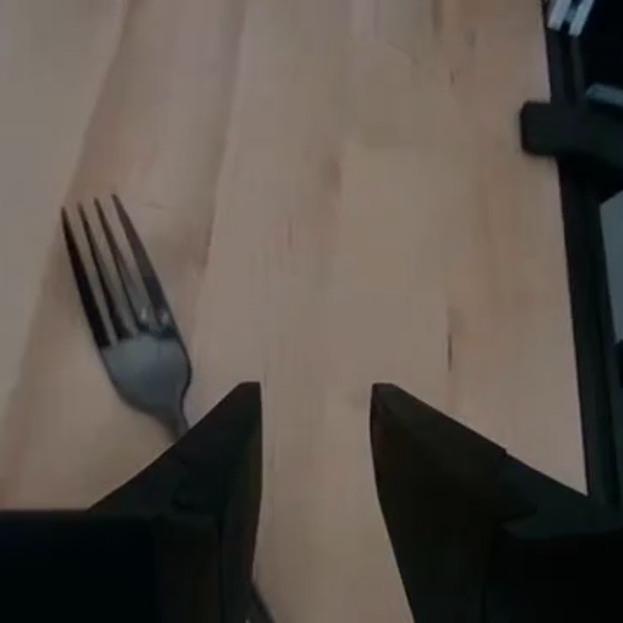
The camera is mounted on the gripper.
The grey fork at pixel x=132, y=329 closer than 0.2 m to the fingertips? Yes.
